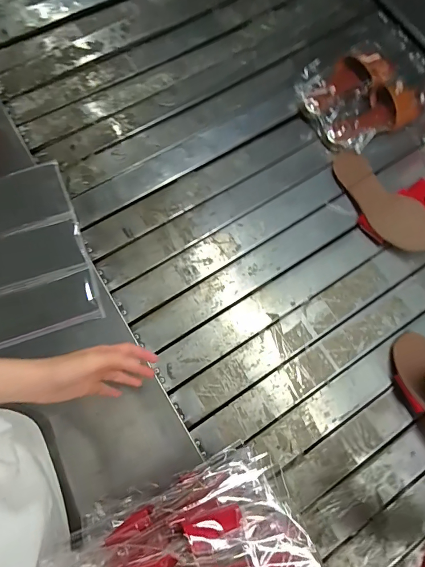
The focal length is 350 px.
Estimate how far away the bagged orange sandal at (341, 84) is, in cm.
73.1
